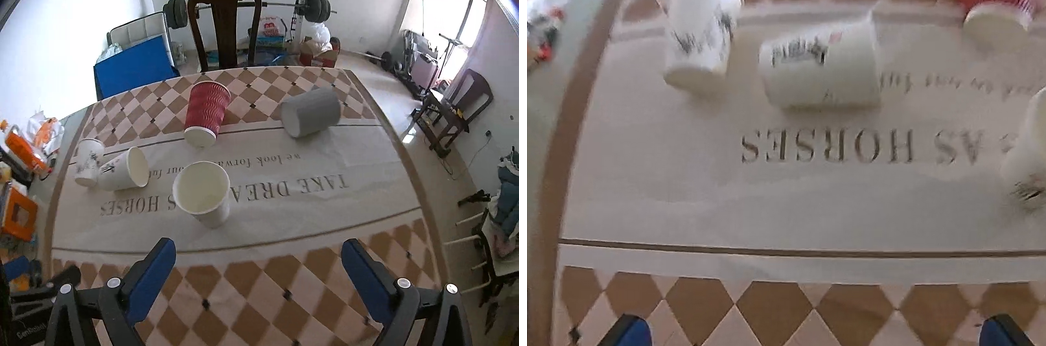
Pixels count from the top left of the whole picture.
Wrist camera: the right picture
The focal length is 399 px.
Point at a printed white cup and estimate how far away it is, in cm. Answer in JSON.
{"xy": [821, 66], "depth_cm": 27.8}
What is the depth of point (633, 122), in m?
0.345
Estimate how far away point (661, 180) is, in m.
0.326
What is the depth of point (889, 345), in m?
0.274
